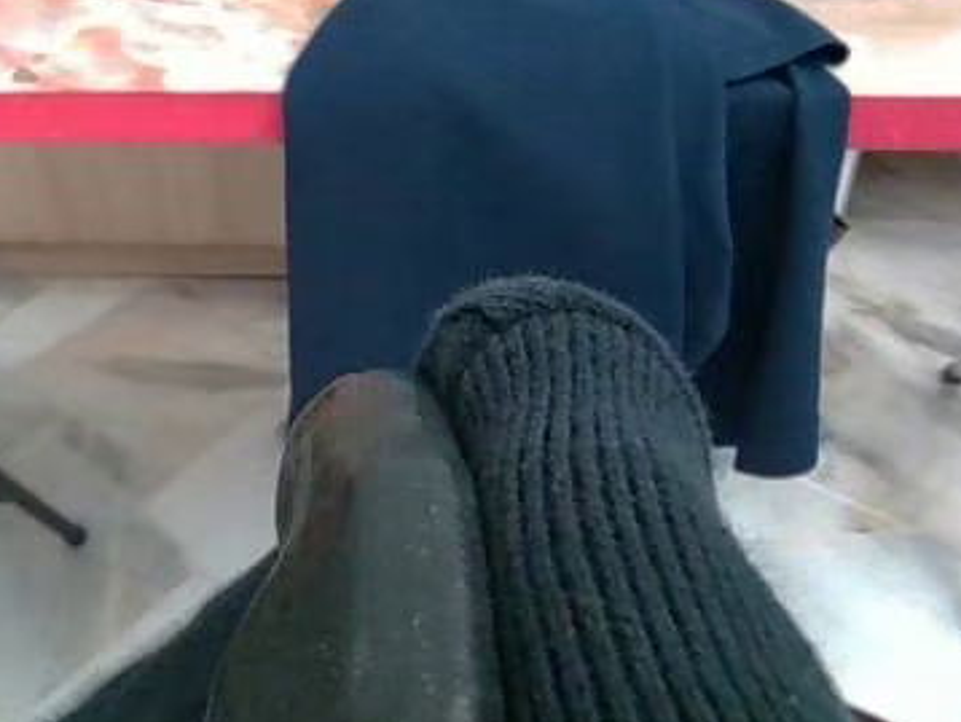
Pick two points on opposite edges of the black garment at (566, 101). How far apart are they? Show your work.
Real size ≈ 16.2 cm
Edge pixels: (314, 39), (835, 168)
Apparent size = sqrt((835 - 314)^2 + (168 - 39)^2) = 537 px
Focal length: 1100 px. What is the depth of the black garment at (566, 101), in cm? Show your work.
Depth = focal length * real size / apparent size = 1100 * 16.2 / 537 = 33.2 cm
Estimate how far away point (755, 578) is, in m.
0.065
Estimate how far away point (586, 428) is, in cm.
7.2
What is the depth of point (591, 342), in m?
0.081
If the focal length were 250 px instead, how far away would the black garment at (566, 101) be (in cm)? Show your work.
Depth = focal length * real size / apparent size = 250 * 16.2 / 537 = 7.5 cm
